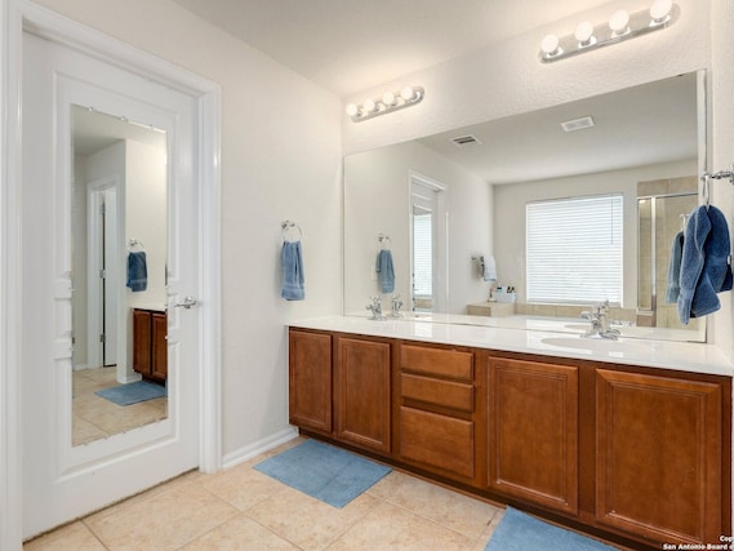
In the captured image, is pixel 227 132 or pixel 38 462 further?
pixel 227 132

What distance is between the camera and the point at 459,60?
251cm

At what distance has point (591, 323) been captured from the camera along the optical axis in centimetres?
214

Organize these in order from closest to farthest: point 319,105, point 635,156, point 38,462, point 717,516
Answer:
1. point 717,516
2. point 38,462
3. point 635,156
4. point 319,105

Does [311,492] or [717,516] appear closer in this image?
[717,516]

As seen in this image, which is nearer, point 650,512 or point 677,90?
point 650,512

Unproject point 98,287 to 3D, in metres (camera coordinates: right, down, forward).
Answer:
(-1.29, 0.06, 1.89)

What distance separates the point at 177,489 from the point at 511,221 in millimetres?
2380

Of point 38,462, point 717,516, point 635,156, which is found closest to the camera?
point 717,516

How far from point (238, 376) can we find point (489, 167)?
2002 mm

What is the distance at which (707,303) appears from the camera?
141cm

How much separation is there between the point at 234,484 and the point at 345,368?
86cm

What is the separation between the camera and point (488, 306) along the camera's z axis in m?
2.52

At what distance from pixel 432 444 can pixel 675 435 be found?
1036mm

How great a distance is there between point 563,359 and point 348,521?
1203 millimetres

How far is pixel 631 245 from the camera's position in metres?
2.07

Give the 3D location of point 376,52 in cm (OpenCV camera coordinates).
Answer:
(5, -138, 246)

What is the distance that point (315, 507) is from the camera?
1928 millimetres

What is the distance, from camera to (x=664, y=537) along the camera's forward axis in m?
1.50

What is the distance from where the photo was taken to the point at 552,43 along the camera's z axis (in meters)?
2.10

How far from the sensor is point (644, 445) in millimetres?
1537

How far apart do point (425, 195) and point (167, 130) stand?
1604 mm

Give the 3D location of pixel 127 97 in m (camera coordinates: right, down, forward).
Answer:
(-1.19, -0.89, 1.97)
